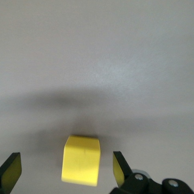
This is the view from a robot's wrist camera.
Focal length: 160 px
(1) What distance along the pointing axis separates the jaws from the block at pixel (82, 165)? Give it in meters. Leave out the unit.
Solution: 0.045
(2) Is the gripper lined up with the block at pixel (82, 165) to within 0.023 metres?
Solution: No
